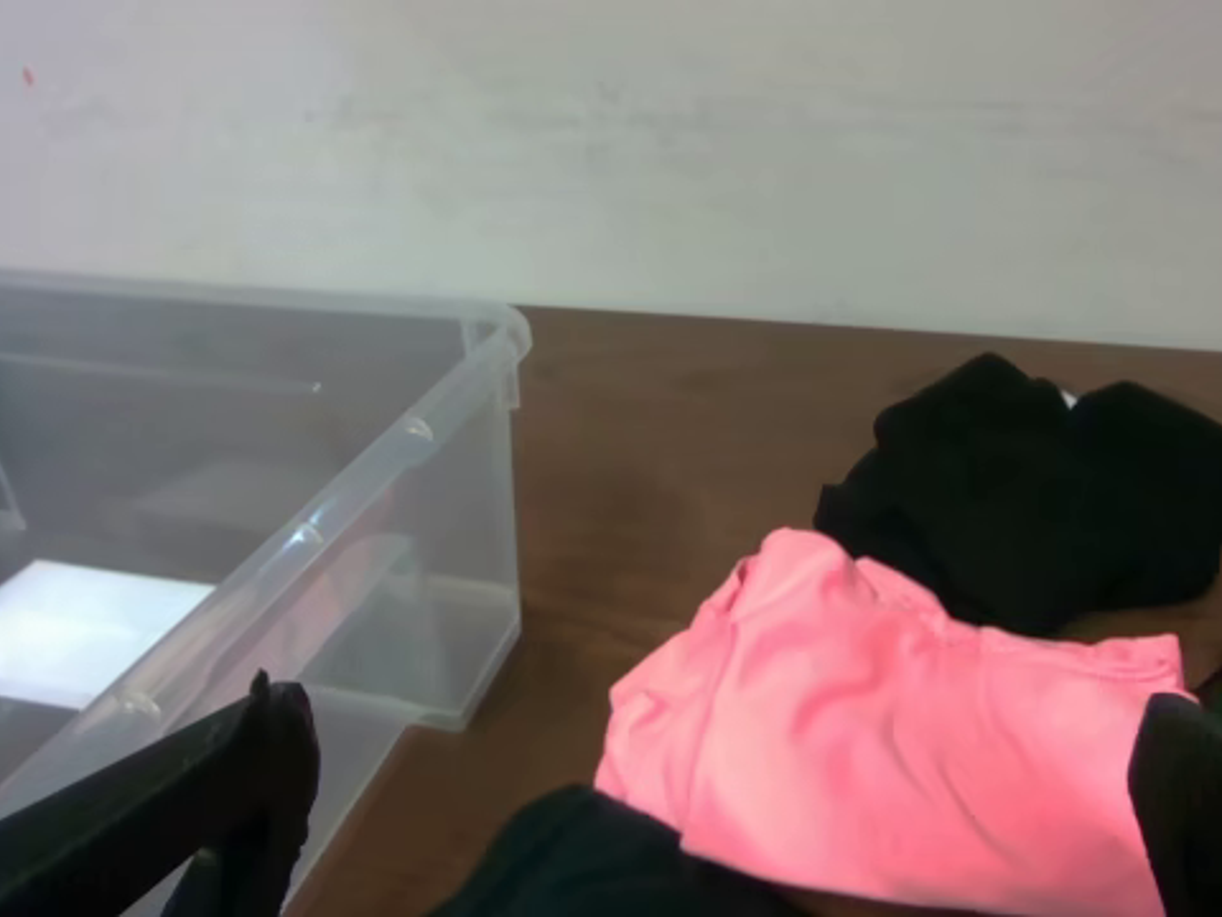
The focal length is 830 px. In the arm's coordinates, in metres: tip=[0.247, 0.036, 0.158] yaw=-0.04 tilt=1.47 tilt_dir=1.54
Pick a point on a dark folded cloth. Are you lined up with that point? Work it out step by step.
Dark folded cloth: at (607, 869)
Going straight down, the gripper lands: below the image
Offset right in the image: about -0.041 m
Offset up in the image: about 0.077 m
Image right, in the arm's axes = (cos(yaw), sin(yaw)) = (cos(-0.04), sin(-0.04)) = (0.999, -0.040)
Image up, in the arm's axes = (-sin(yaw), cos(yaw)) = (0.040, 0.999)
Move = offset right * image right + offset up * image up = -0.041 * (0.999, -0.040) + 0.077 * (0.040, 0.999) = (-0.038, 0.079) m
New position = tip + move = (0.247, 0.036) + (-0.038, 0.079) = (0.209, 0.115) m
Distance to move = sqrt((-0.038)^2 + 0.079^2) = 0.088 m
Lined up (within 0.02 m)? 0.088 >= 0.02, so no
